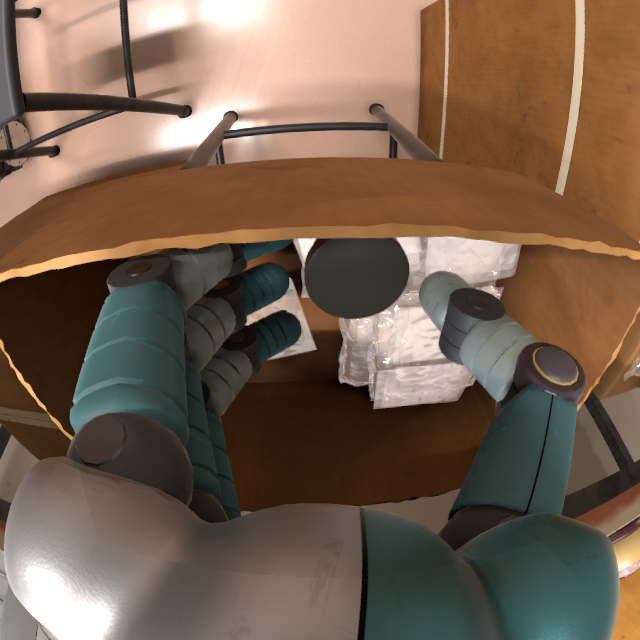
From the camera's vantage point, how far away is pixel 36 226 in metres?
0.39

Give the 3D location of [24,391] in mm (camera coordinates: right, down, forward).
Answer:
(-485, 117, 373)

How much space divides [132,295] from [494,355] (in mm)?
147

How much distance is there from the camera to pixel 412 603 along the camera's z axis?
0.084 feet

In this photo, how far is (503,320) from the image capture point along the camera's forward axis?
0.14 metres

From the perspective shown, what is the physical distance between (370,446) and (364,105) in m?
0.66

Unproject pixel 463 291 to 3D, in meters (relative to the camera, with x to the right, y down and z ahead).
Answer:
(0.077, -0.015, 0.164)

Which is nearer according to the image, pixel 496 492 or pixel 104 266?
pixel 496 492

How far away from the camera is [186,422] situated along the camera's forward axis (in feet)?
0.24

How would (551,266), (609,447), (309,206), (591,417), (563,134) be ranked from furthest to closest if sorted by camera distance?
(591,417) → (609,447) → (563,134) → (551,266) → (309,206)

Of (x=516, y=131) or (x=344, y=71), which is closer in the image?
(x=516, y=131)

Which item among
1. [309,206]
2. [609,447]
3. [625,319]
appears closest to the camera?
[309,206]

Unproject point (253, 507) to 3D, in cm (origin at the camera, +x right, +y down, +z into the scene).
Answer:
(-5.7, 16.0, 24.4)

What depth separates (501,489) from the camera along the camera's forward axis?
75 millimetres

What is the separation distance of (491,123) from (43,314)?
523 mm

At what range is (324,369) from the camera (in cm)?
33.0

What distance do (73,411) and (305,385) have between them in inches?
11.13

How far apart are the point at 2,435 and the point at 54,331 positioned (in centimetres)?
120.5

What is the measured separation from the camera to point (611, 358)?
0.490 ft

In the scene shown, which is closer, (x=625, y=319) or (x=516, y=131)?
(x=625, y=319)

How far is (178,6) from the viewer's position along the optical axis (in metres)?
0.41

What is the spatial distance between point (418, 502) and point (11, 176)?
1.45 meters

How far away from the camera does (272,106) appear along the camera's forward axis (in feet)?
1.92
